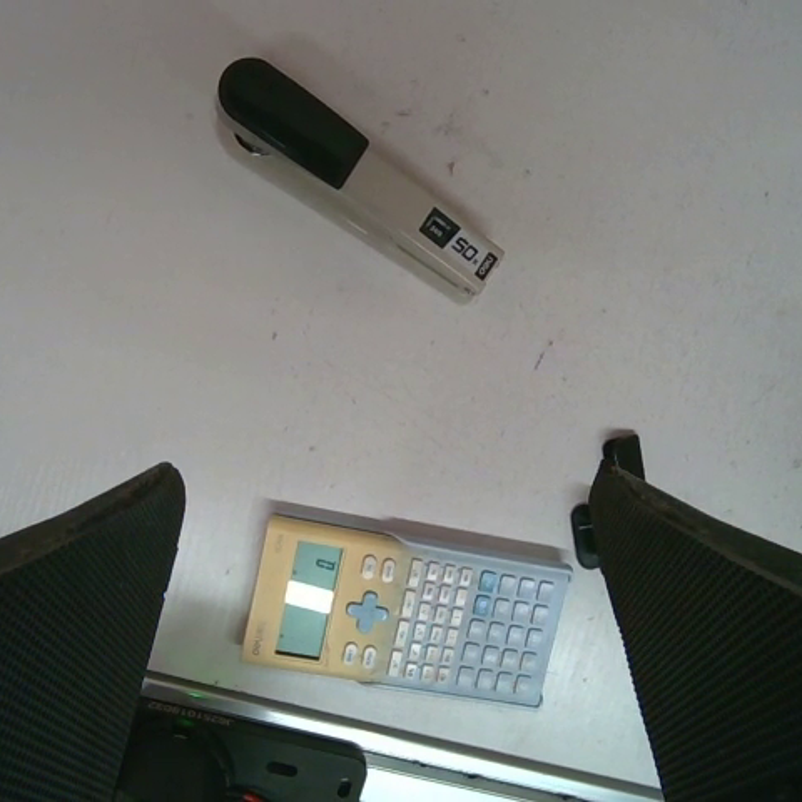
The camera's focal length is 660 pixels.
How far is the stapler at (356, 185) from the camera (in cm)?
28.4
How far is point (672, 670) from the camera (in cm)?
10.8
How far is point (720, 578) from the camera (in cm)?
9.2
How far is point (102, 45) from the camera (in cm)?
31.1
